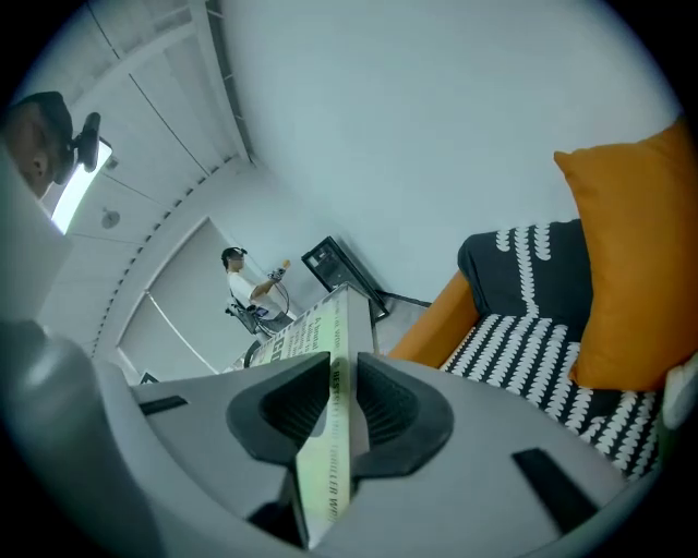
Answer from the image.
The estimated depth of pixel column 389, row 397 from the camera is 8 cm.
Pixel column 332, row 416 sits 9 cm from the camera.
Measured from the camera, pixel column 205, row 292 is 182 cm away.
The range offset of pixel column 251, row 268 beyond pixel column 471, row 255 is 150 cm.
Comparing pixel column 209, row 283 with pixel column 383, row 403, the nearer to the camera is pixel column 383, row 403.
